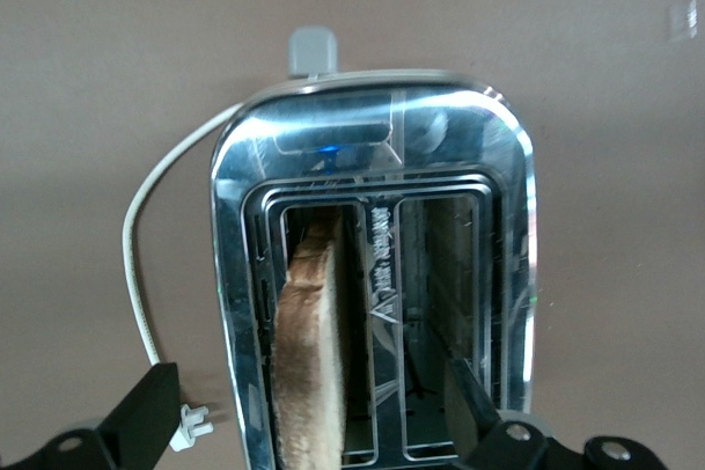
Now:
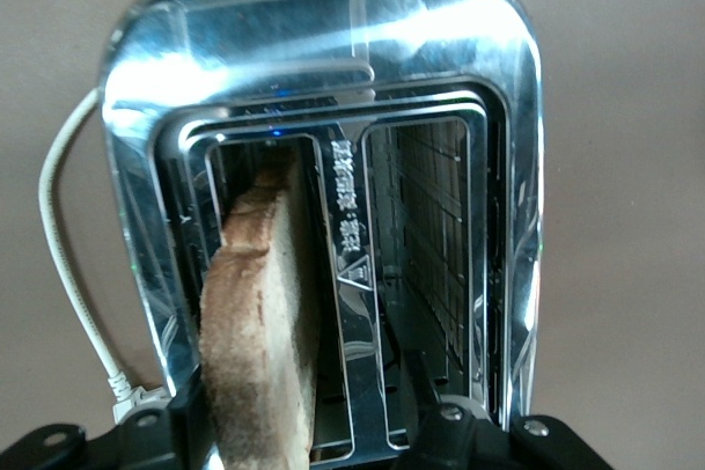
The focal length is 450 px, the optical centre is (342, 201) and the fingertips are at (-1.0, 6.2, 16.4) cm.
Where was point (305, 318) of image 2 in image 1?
[341, 345]
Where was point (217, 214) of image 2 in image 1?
[284, 257]
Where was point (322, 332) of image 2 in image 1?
[352, 362]
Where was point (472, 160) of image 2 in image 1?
[480, 226]
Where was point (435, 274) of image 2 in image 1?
[452, 318]
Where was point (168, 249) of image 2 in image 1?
[247, 281]
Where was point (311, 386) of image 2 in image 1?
[343, 403]
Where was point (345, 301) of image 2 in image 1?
[375, 333]
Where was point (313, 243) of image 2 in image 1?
[347, 287]
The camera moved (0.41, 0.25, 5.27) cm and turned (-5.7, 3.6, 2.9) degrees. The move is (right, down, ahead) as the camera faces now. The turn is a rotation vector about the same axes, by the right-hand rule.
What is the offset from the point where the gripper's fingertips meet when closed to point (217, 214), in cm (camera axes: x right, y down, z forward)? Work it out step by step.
In image 1: (284, 257)
Lens distortion: small
Corrected for the turn = (284, 257) rotated by (5.7, -3.6, -2.9) degrees = (257, 216)
Disparity in x = 257 − 217 = 40 px
Pixels from centre = 257 − 342 = -85 px
Depth = (focal length × move right − pixels from centre × move ahead) / disparity = (450 × 0.41 − (-85) × 5.27) / 40 = (184.5 − (-447.95)) / 40 = 632.45 / 40 = 15.8 cm
Right of the camera = (x − centre x) × depth / focal length = (217 − 342) × 15.8 / 450 = -4.4 cm
Down from the camera = (y − centre y) × depth / focal length = (214 − 201) × 15.8 / 450 = 0.5 cm
Offset = (right, down, depth) − fingertips = (-4.4, 0.5, 15.8) − (-1.0, 6.2, 16.4) = (-3.4, -5.7, -0.6) cm
Between the fingers? no
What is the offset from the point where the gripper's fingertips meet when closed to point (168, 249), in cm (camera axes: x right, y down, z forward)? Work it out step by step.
In image 1: (247, 281)
Lens distortion: small
Corrected for the turn = (247, 281) rotated by (5.7, -3.6, -2.9) degrees = (222, 242)
Disparity in x = 222 − 168 = 54 px
Pixels from centre = 222 − 342 = -120 px
Depth = (focal length × move right − pixels from centre × move ahead) / disparity = (450 × 0.41 − (-120) × 5.27) / 54 = (184.5 − (-632.4)) / 54 = 816.9 / 54 = 15.1 cm
Right of the camera = (x − centre x) × depth / focal length = (168 − 342) × 15.1 / 450 = -5.8 cm
Down from the camera = (y − centre y) × depth / focal length = (249 − 201) × 15.1 / 450 = 1.6 cm
Offset = (right, down, depth) − fingertips = (-5.8, 1.6, 15.1) − (-1.0, 6.2, 16.4) = (-4.8, -4.6, -1.3) cm
Between the fingers? no
